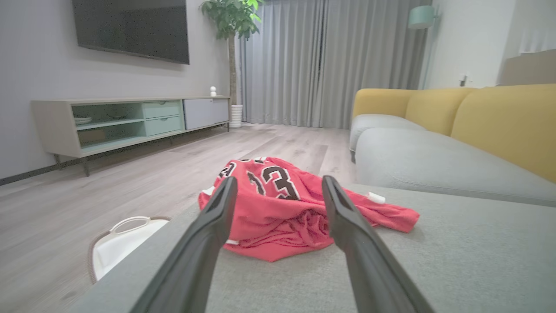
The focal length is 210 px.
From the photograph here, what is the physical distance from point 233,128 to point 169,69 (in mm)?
1203

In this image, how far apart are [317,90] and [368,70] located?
81.8 cm

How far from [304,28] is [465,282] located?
390.5 cm

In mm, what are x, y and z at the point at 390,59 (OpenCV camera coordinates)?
(1697, -1606, 3144)

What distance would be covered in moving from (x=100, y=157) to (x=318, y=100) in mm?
3051

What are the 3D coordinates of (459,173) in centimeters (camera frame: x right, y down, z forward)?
(57.2, 2.2, 65.3)

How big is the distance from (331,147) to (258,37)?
2.509 m

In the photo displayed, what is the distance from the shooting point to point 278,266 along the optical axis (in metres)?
0.262

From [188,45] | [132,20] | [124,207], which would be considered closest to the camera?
[124,207]

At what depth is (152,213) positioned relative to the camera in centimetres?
102.9

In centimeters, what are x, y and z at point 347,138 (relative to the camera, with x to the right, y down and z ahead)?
(92.5, -37.2, 283.2)

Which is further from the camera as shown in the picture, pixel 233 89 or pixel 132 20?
pixel 233 89

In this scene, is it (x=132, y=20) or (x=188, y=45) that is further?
(x=188, y=45)

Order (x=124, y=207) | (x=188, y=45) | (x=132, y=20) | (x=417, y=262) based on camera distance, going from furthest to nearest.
(x=188, y=45), (x=132, y=20), (x=124, y=207), (x=417, y=262)

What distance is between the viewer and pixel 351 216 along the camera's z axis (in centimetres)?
7.6

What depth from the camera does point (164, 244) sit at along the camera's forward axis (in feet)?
1.030

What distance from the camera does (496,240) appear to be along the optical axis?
29.4 cm

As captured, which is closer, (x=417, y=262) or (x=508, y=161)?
(x=417, y=262)

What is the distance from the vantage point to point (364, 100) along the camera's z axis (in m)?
2.661

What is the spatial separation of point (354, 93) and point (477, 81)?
185.2 centimetres

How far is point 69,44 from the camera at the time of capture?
1425 mm

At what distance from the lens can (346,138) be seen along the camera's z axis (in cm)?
288.6

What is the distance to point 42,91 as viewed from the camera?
4.347 ft
